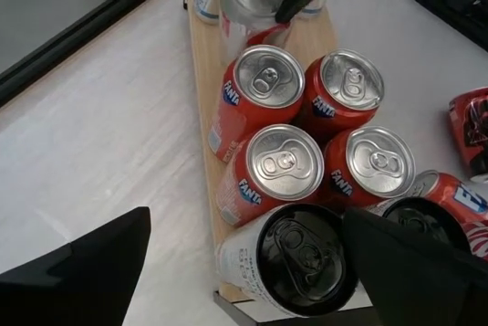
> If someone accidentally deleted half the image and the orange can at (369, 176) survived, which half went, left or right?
left
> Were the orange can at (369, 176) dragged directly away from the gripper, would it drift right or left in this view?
right
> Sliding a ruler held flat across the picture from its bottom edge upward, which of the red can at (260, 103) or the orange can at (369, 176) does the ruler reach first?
the orange can
